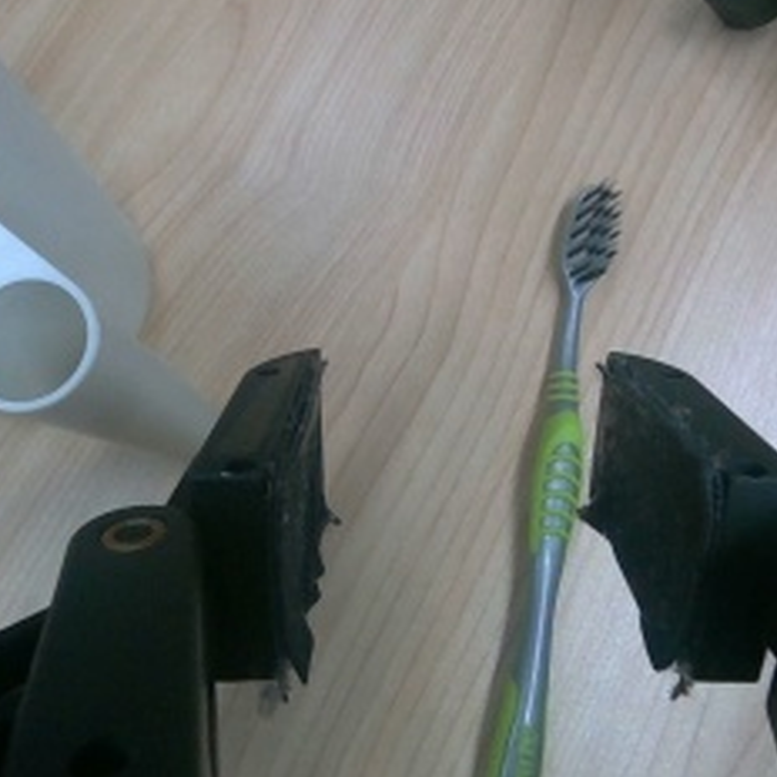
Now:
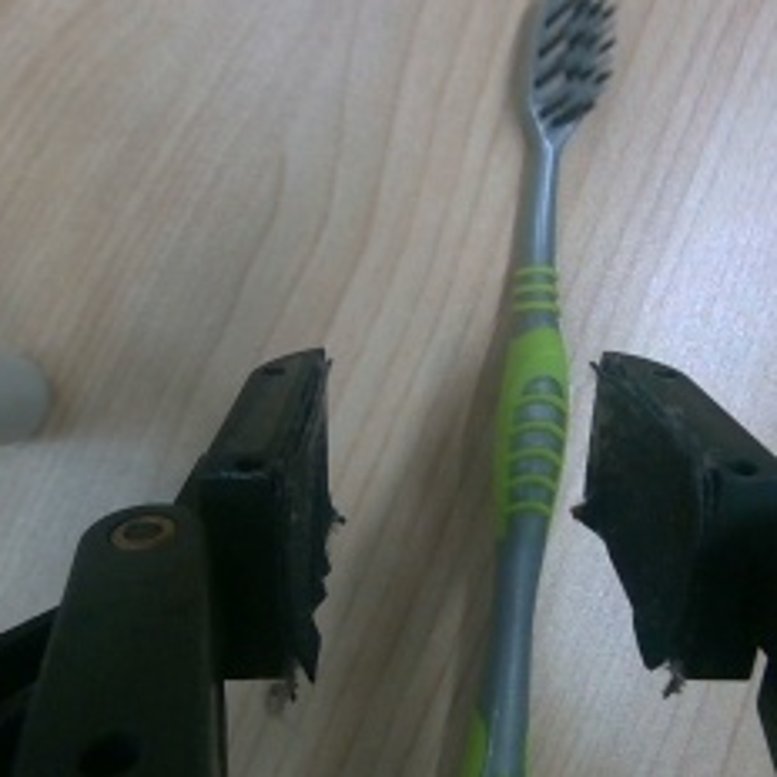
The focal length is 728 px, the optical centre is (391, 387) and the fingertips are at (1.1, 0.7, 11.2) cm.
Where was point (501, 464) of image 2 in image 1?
[535, 502]
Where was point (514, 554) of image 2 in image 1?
[541, 568]
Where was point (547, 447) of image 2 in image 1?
[568, 491]
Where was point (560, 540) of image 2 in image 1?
[577, 557]
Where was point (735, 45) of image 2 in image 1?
[702, 238]
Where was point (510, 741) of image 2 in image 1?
[533, 698]
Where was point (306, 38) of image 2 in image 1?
[417, 215]
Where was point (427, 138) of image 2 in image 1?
[493, 284]
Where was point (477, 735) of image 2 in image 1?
[510, 692]
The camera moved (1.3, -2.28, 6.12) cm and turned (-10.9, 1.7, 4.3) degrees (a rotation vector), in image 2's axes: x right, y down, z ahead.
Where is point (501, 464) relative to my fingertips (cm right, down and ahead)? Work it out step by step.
Same point in image 1: (535, 502)
Lens distortion: small
Without the rotation = (535, 502) rotated by (10.9, -1.7, -4.3) degrees = (514, 352)
Parallax in y = 352 − 464 = -112 px
Pixels from centre = 352 − 387 = -35 px
Depth = (focal length × move down − pixels from centre × move ahead) / parallax = (728 × (-2.28) − (-35) × 6.12) / (-112) = (-1659.84 − (-214.2)) / (-112) = -1445.64 / (-112) = 12.9 cm
Right of the camera = (x − centre x) × depth / focal length = (501 − 391) × 12.9 / 728 = 1.9 cm
Down from the camera = (y − centre y) × depth / focal length = (464 − 387) × 12.9 / 728 = 1.4 cm
Offset = (right, down, depth) − fingertips = (1.9, 1.4, 12.9) − (1.1, 0.7, 11.2) = (0.8, 0.7, 1.7) cm
Would closing now pinch that exact spot? maybe
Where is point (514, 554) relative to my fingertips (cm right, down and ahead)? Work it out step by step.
Same point in image 1: (541, 568)
Lens distortion: small
Without the rotation = (541, 568) rotated by (10.9, -1.7, -4.3) degrees = (522, 415)
Parallax in y = 415 − 554 = -139 px
Pixels from centre = 415 − 387 = 28 px
Depth = (focal length × move down − pixels from centre × move ahead) / parallax = (728 × (-2.28) − 28 × 6.12) / (-139) = (-1659.84 − 171.36) / (-139) = -1831.2 / (-139) = 13.2 cm
Right of the camera = (x − centre x) × depth / focal length = (514 − 391) × 13.2 / 728 = 2.2 cm
Down from the camera = (y − centre y) × depth / focal length = (554 − 387) × 13.2 / 728 = 3.0 cm
Offset = (right, down, depth) − fingertips = (2.2, 3.0, 13.2) − (1.1, 0.7, 11.2) = (1.1, 2.3, 2.0) cm
Would closing now pinch that exact spot? no
